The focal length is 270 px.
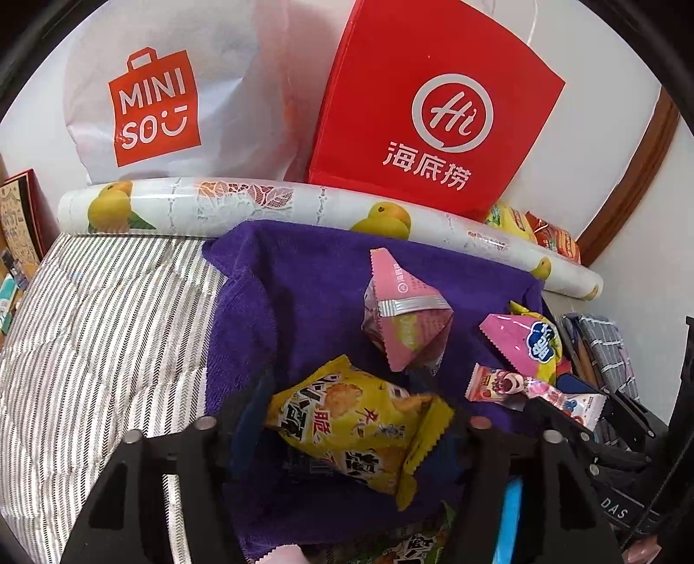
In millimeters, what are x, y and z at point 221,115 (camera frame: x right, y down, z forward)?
(-94, -130, 159)

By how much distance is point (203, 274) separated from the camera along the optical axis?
0.634 ft

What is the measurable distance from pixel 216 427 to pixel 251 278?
0.098 m

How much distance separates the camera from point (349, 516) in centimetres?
8.6

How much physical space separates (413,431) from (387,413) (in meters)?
0.012

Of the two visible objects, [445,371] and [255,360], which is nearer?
[255,360]

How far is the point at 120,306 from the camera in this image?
0.150 m

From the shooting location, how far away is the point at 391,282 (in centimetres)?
15.4

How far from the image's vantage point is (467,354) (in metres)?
0.209

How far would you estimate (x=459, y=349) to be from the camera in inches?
8.26

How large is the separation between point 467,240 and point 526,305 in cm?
11.3

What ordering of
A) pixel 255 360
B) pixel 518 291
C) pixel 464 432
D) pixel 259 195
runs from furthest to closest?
pixel 518 291
pixel 259 195
pixel 255 360
pixel 464 432

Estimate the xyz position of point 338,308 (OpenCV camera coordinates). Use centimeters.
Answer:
(-0.6, 2.0, 20.1)

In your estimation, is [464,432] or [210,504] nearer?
[210,504]

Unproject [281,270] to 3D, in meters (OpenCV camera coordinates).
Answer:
(-0.049, -0.009, 0.199)

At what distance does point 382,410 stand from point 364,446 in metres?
0.017

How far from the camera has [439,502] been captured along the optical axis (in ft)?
0.313

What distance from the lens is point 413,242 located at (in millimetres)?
235

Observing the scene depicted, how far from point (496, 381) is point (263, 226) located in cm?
21.8

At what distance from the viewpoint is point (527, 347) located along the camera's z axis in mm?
177

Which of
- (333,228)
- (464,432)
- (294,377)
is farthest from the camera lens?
(333,228)

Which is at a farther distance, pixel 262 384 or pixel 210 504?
pixel 262 384

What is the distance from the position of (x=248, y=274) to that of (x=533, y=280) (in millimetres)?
316
